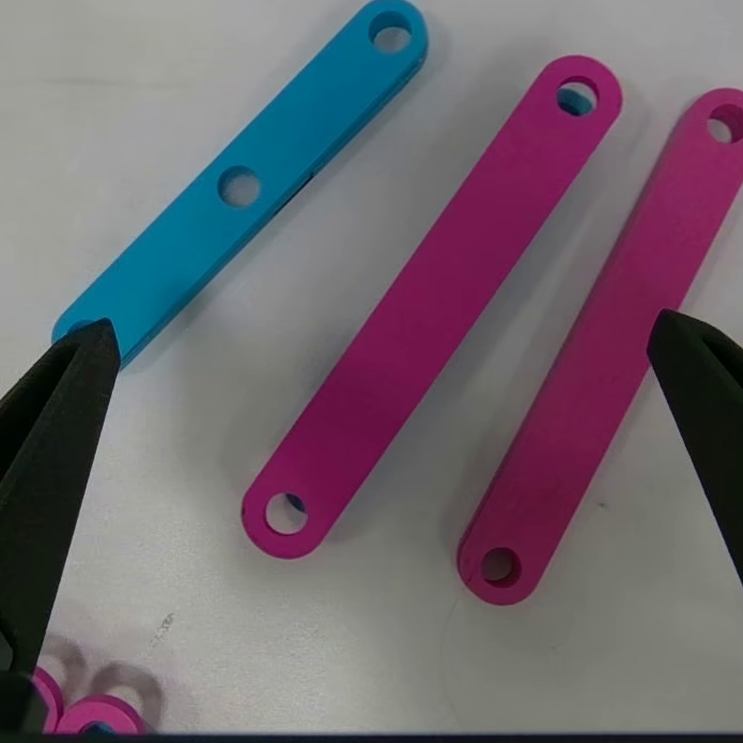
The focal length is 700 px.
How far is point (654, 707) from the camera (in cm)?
15.7
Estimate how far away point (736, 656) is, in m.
0.156
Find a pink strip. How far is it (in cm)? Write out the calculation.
Pixel: (508, 196)
Edges: (261, 549), (600, 64)
Size in the image = √((600 − 261)² + (549 − 64)²) = 592 px
Actual size ≈ 13.1 cm
Depth = focal length × actual size / size in the image = 700 × 13.1 / 592 = 15.5 cm
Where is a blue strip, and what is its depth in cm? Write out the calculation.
Pixel: (355, 76)
Edges: (217, 157), (275, 214)
Size in the image = √((275 − 217)² + (214 − 157)²) = 81 px
Actual size ≈ 1.9 cm
Depth = focal length × actual size / size in the image = 700 × 1.9 / 81 = 16.4 cm
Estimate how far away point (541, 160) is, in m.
0.155
